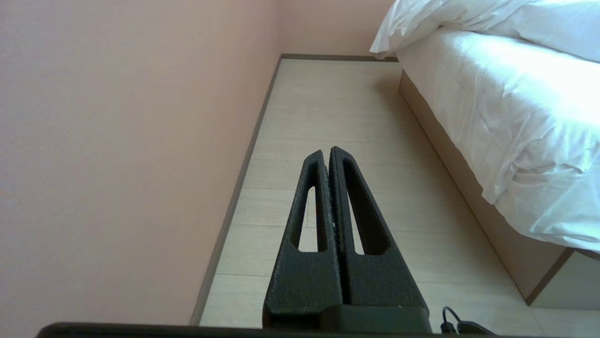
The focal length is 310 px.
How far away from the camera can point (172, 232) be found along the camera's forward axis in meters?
0.592

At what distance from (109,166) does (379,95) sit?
5.615 feet

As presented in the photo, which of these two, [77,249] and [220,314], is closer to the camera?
[77,249]

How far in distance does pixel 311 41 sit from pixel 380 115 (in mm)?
1032

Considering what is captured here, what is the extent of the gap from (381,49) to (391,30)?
0.176 meters

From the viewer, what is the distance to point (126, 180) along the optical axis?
433 millimetres

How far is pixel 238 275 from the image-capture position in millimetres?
848

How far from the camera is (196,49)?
0.670 meters

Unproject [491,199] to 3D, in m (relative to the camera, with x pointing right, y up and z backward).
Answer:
(0.426, -0.057, -0.679)

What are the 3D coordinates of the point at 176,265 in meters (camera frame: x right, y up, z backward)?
(-0.249, -0.185, -0.613)

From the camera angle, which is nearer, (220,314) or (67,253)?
(67,253)

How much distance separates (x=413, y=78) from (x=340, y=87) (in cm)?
68.6

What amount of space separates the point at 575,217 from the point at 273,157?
97.9cm

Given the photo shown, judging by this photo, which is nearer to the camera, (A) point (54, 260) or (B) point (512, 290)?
(A) point (54, 260)

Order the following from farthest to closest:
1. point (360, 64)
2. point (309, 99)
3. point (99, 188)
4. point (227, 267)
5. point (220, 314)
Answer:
point (360, 64), point (309, 99), point (227, 267), point (220, 314), point (99, 188)

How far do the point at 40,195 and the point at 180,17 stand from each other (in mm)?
430

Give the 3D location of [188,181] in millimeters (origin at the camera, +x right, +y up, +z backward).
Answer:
(-242, -18, -661)

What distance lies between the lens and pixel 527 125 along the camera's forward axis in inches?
22.66

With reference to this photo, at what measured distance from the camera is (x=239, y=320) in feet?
2.458

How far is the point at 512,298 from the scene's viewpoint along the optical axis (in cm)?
82.2

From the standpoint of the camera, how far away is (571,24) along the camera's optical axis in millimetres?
728

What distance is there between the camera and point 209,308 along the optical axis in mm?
772

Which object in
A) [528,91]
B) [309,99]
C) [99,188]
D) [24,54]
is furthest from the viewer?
[309,99]
